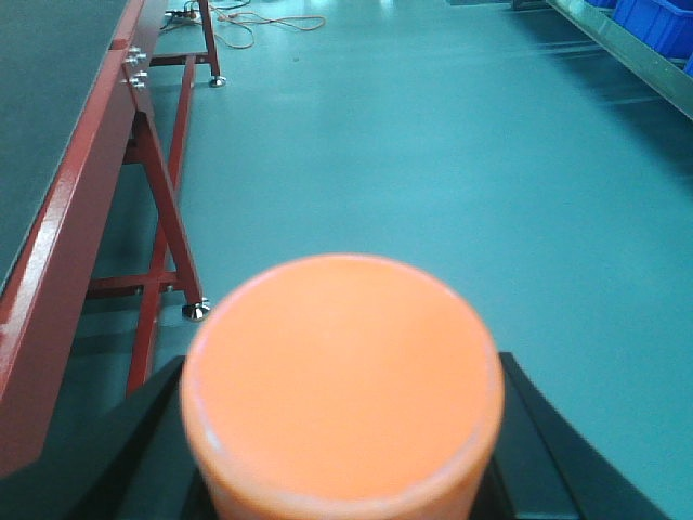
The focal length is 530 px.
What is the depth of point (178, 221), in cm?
124.5
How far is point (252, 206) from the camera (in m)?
1.833
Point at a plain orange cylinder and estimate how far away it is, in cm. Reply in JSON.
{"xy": [341, 378], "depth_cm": 8.2}
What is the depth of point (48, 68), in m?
0.844
